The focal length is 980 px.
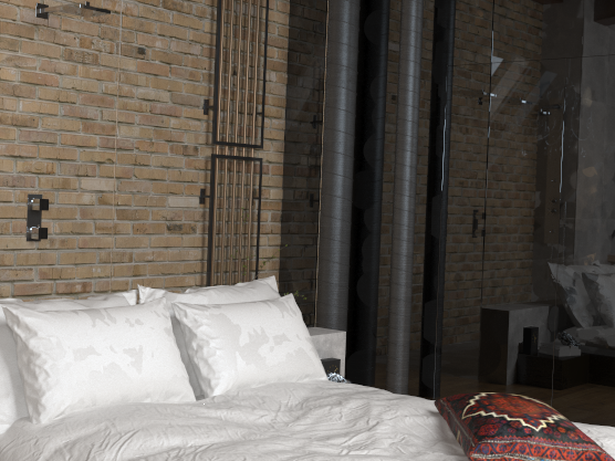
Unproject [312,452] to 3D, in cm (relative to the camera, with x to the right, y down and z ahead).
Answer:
(1, 68, 304)

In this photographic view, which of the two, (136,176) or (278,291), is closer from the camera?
(136,176)

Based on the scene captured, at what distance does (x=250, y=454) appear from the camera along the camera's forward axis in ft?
9.64

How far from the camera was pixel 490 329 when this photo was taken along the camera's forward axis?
5.62m

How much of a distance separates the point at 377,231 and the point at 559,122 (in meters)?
1.35

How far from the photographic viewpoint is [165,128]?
4.38 metres

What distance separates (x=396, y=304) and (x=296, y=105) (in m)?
1.39

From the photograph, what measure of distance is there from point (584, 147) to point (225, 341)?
2423 millimetres

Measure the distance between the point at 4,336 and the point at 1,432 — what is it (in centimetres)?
34

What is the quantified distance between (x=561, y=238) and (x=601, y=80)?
0.87 meters

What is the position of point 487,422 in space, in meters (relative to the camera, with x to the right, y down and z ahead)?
(0.55, 0.59, 3.05)

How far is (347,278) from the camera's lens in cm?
610

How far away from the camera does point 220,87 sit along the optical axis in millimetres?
4639

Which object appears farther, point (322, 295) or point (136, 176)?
point (322, 295)

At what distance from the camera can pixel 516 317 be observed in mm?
5522

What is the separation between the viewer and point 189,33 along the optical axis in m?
4.46

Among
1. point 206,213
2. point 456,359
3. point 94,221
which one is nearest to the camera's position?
point 94,221

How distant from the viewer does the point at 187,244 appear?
4525mm

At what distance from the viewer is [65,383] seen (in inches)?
129

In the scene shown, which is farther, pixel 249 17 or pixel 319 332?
pixel 319 332

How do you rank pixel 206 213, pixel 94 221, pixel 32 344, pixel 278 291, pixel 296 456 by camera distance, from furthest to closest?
pixel 278 291 > pixel 206 213 > pixel 94 221 > pixel 32 344 > pixel 296 456

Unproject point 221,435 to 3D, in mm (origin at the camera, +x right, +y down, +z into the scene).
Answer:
(-283, 674, 3247)

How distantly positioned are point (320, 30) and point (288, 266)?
127cm
